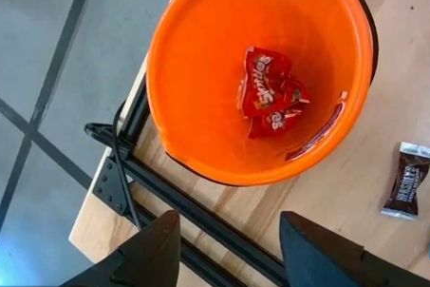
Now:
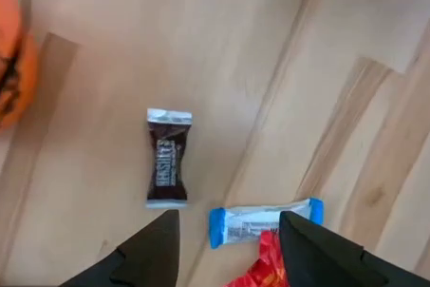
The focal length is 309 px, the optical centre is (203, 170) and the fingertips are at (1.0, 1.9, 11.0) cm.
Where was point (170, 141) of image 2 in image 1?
[416, 168]
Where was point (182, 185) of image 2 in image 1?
[416, 203]
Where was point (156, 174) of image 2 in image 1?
[398, 190]
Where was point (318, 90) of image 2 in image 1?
out of view
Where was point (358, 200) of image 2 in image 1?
out of view
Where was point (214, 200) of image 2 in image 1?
out of view
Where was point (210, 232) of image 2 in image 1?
out of view
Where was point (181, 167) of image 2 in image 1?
[417, 190]
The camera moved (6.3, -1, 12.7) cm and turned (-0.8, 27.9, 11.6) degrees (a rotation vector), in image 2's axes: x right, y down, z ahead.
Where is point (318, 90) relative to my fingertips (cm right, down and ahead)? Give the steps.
Match in image 1: out of view, so can't triangulate
Depth by eye ~ 24.0 cm
Right of the camera = (x - centre x) * depth / focal length = (318 - 203) * 24.0 / 309 = 8.9 cm
Down from the camera = (y - centre y) * depth / focal length = (90 - 170) * 24.0 / 309 = -6.2 cm
From the fingertips = (right, down, depth) - fingertips = (8.9, -6.2, 24.0) - (1.0, 1.9, 11.0) = (7.9, -8.1, 13.0) cm
Would the fingertips close on that exact spot? no
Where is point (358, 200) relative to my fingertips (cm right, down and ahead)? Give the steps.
Match in image 1: out of view, so can't triangulate
Depth by eye ~ 25.8 cm
Right of the camera ~ 13.1 cm
Down from the camera ~ 2.5 cm
From the fingertips = (right, down, depth) - fingertips = (13.1, 2.5, 25.8) - (1.0, 1.9, 11.0) = (12.1, 0.6, 14.8) cm
Would the fingertips close on that exact spot? no
